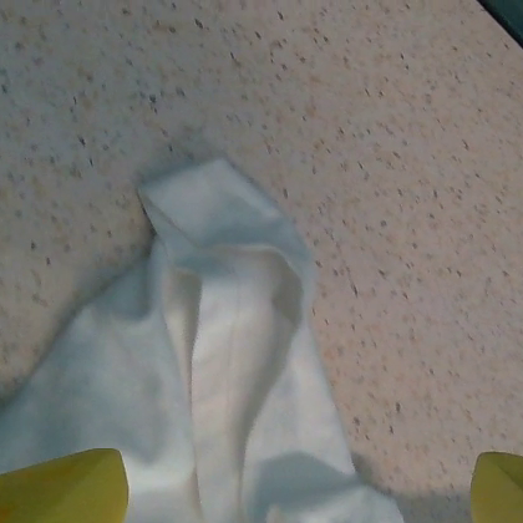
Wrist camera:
1. is it lined up with the rumpled sleeve seen at 229,399 within 1 inch or not
No
2. how far is the rumpled sleeve seen at 229,399 in front of gripper along the direction its pointing
(Unit: inches)
3.3 inches
